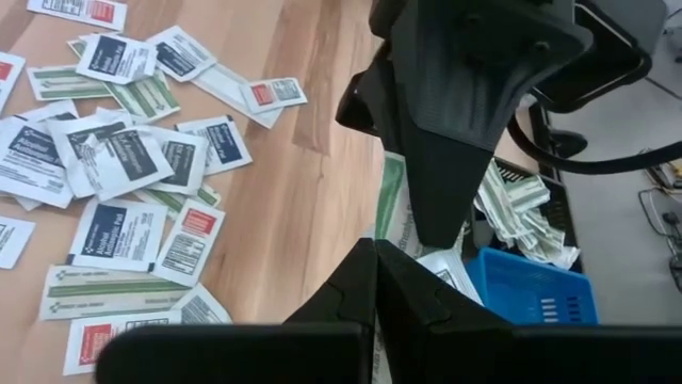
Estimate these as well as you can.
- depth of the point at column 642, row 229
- 231.3 cm
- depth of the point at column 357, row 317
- 6.0 cm
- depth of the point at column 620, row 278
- 199.8 cm
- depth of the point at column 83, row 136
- 24.2 cm
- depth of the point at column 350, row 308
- 6.3 cm
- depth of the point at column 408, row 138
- 11.7 cm
